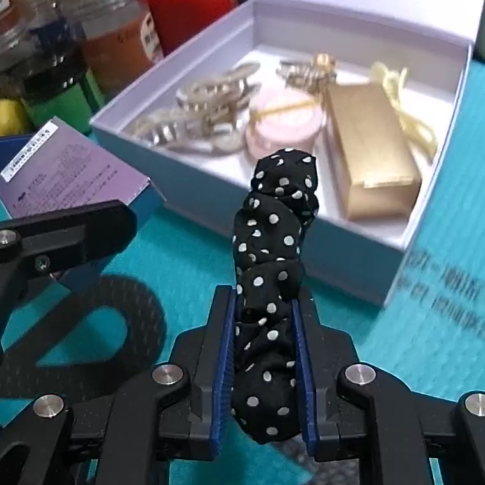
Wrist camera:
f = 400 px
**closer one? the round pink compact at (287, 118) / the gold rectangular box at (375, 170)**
The gold rectangular box

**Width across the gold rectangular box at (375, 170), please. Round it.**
0.05 metres

